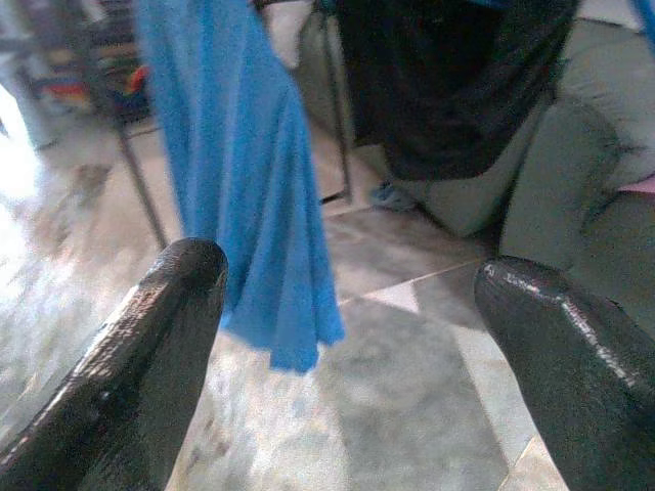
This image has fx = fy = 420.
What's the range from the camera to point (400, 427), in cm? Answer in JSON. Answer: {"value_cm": 79.9}
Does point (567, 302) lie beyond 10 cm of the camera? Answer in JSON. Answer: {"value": false}
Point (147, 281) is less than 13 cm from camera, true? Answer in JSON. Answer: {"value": true}
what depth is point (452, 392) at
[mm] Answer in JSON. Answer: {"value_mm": 853}
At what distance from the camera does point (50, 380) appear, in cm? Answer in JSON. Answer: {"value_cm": 84.1}
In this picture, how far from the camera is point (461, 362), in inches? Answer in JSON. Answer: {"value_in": 35.4}
